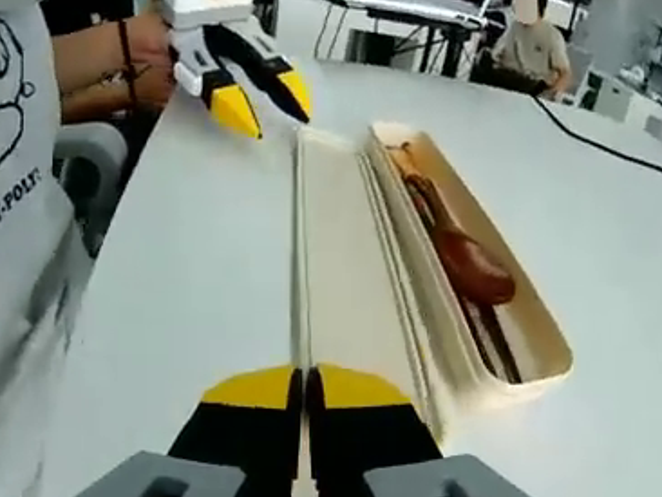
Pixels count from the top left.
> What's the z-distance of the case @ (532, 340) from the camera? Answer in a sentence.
Along the camera's viewing axis, the case @ (532, 340) is 15.8 centimetres out.
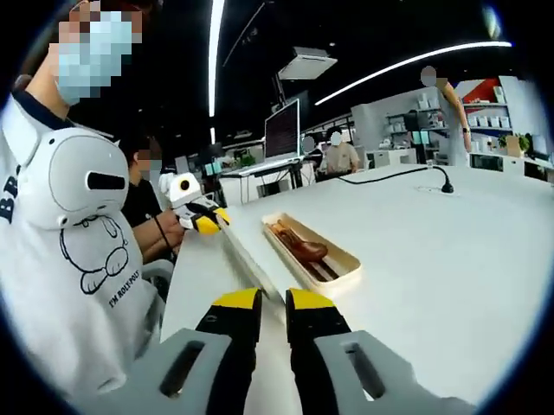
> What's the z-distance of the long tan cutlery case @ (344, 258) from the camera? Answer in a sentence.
Along the camera's viewing axis, the long tan cutlery case @ (344, 258) is 17.1 centimetres out.
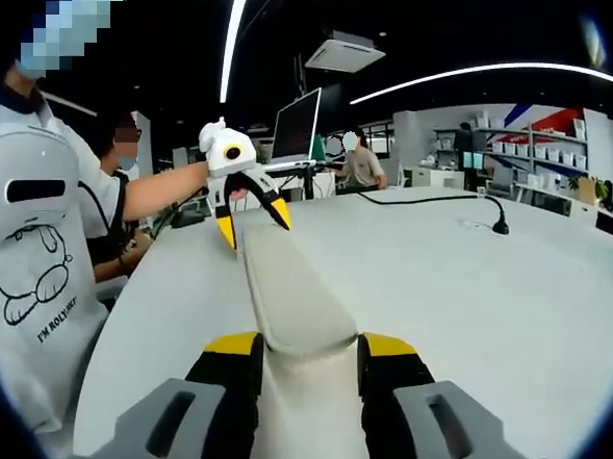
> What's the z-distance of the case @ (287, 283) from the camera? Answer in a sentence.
Along the camera's viewing axis, the case @ (287, 283) is 18.6 centimetres out.
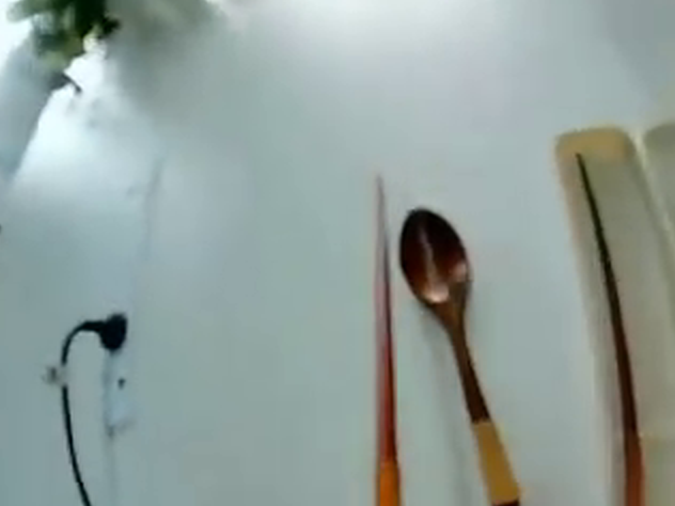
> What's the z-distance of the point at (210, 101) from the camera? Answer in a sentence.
Along the camera's viewing axis, the point at (210, 101) is 48.6 centimetres out.
